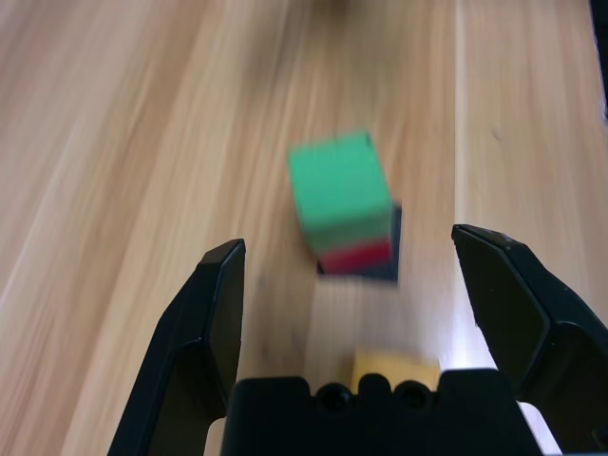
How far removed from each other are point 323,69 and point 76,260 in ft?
0.76

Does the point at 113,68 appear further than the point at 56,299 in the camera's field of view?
Yes

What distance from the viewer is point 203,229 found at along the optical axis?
0.848ft

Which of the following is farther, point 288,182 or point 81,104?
point 81,104

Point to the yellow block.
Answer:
(393, 366)

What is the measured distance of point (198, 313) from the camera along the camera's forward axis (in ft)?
0.28

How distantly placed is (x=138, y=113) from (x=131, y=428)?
0.29 metres

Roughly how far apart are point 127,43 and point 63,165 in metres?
0.13

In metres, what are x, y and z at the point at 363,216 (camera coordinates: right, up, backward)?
(0.028, 0.006, -0.172)

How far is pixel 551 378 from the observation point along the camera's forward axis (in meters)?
0.08

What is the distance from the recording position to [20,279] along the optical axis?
0.27 meters

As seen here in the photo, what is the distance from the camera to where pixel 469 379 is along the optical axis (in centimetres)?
6.0

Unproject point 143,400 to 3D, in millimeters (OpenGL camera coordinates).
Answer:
(-28, -31, -67)

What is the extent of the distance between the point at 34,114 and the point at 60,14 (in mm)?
116

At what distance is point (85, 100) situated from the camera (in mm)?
320

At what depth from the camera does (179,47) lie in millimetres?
323

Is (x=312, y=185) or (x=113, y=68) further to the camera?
(x=113, y=68)

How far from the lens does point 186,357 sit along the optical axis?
76mm
